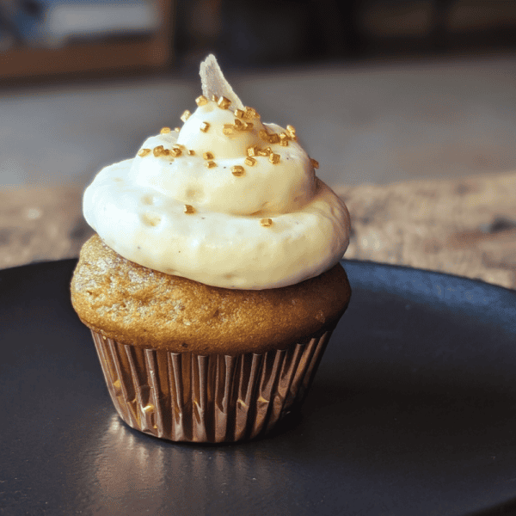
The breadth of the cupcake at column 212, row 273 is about 1.9 in.
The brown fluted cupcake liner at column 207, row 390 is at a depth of 8.3 in.
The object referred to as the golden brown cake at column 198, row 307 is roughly 1.9 in long.
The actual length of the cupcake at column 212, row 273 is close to 2.7 in.
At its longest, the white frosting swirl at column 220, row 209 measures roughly 1.8 in.
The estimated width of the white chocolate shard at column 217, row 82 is 0.2 in.
